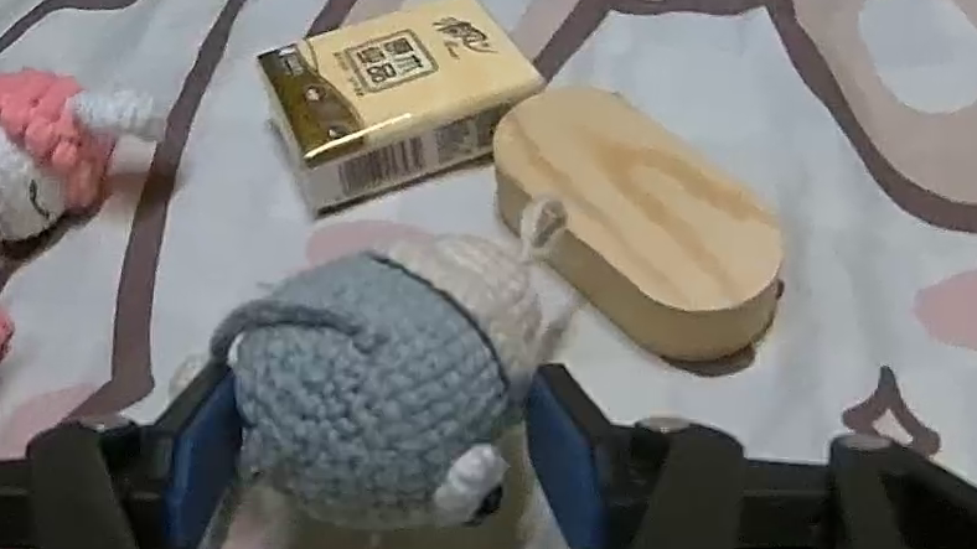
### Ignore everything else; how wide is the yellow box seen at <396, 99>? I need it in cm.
Approximately 7.4 cm.

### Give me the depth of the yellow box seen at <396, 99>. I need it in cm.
Approximately 26.4 cm.

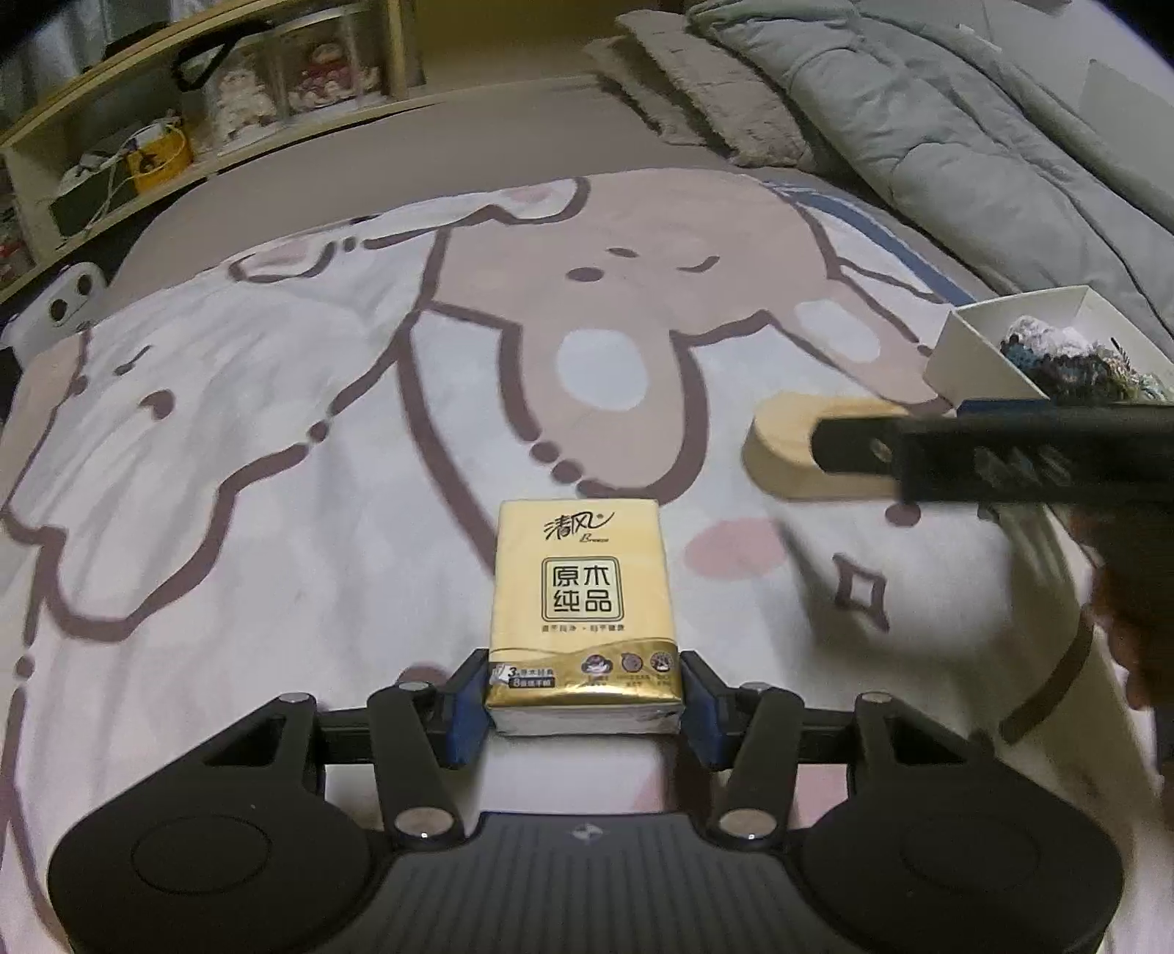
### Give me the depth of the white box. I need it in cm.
Approximately 24.4 cm.

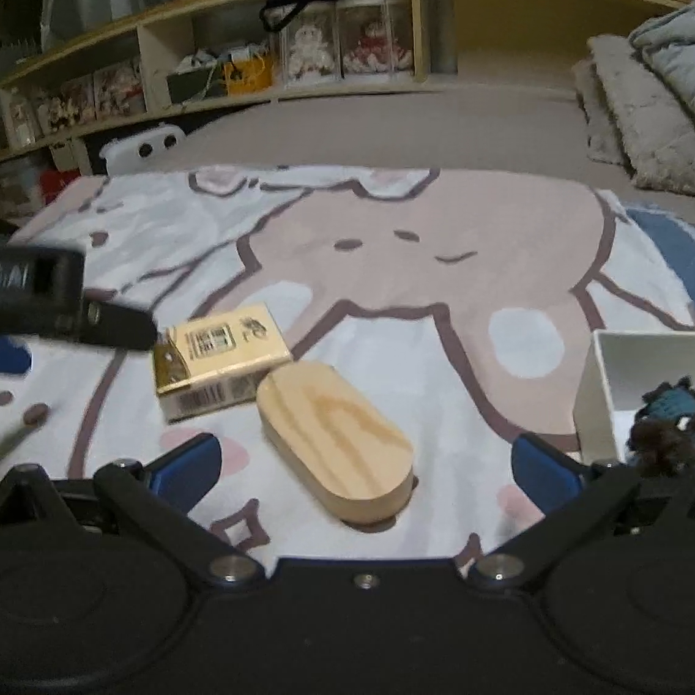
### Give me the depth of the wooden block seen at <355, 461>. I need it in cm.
Approximately 18.3 cm.

